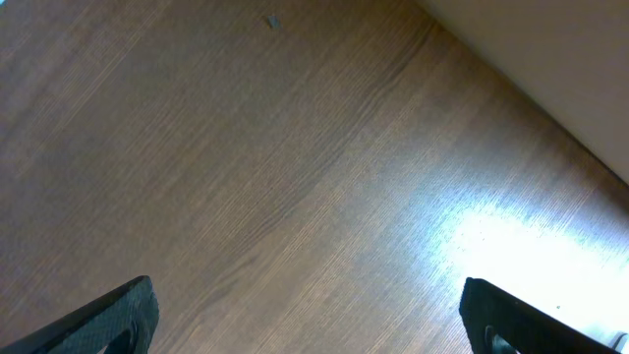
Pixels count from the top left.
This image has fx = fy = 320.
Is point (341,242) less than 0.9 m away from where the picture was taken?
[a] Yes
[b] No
a
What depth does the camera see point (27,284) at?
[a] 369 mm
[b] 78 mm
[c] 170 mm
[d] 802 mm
a
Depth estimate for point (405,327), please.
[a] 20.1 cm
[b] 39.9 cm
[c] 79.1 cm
b
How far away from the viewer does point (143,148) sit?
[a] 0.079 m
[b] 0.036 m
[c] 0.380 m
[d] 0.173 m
c
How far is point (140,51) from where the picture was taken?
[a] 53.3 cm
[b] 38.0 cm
b
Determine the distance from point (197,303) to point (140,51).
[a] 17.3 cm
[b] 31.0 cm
b
